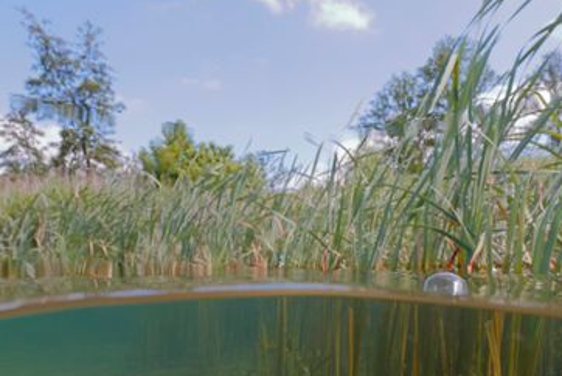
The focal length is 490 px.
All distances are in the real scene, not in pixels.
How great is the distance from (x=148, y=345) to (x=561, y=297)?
469 cm

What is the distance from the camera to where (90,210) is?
7.22m

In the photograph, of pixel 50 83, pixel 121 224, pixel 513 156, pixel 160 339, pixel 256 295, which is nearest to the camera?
pixel 513 156

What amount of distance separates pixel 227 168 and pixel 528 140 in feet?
13.7

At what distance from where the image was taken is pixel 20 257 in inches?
288

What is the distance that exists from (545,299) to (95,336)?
470 cm

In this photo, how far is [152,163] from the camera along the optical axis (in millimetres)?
20066

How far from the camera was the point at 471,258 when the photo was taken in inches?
98.2

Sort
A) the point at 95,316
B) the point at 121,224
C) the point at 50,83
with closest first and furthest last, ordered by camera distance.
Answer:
1. the point at 95,316
2. the point at 121,224
3. the point at 50,83

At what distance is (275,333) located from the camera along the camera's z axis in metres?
3.50

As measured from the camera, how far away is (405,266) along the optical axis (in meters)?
3.67

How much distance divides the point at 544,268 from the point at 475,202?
1.67 ft

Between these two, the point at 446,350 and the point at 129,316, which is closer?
the point at 446,350

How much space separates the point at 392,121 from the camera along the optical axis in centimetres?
321

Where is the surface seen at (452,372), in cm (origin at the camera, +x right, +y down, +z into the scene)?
(80, 86, 214)

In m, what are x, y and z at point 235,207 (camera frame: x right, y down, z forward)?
(-0.47, 0.24, 5.30)

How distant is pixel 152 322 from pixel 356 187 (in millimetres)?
2713

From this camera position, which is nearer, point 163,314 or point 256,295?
point 256,295

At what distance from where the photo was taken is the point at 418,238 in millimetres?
3186

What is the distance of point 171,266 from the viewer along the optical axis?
5819 millimetres

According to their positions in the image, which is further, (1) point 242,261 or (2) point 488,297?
(1) point 242,261

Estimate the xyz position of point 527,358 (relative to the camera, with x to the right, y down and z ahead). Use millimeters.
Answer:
(1027, 708, 1893)

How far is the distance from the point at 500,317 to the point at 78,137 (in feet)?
78.1
